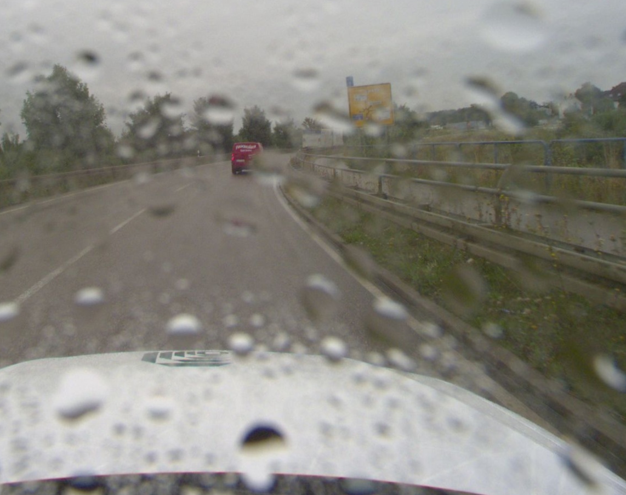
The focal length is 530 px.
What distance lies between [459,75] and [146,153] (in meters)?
27.5

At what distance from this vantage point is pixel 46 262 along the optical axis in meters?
6.90

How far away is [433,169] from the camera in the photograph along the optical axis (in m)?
17.7

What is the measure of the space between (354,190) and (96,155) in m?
23.0

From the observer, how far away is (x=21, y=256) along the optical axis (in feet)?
23.6

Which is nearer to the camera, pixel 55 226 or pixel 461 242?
pixel 461 242

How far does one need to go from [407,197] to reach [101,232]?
5.38 m

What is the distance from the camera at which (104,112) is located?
3035cm

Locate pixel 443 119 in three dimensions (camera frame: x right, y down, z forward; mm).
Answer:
(10749, -10955, 48624)

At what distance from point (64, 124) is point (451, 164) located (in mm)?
21633

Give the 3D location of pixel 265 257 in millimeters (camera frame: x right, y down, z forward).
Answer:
(-711, 135, 7668)

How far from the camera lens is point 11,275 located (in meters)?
6.00

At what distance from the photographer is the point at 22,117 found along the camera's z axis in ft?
94.3

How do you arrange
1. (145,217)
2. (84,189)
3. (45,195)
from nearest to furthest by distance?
(145,217), (45,195), (84,189)

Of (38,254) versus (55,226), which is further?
(55,226)

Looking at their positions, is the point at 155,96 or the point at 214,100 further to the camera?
the point at 214,100

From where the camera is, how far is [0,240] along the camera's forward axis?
27.1 feet

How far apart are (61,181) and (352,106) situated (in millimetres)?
34781

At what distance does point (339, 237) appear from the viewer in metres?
8.90

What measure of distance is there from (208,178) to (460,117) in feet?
94.2

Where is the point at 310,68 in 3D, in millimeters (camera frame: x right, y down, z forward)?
(-197, -16038, 48275)

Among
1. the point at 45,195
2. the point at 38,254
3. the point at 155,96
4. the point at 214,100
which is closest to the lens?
the point at 38,254

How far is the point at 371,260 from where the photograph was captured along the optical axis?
24.0ft
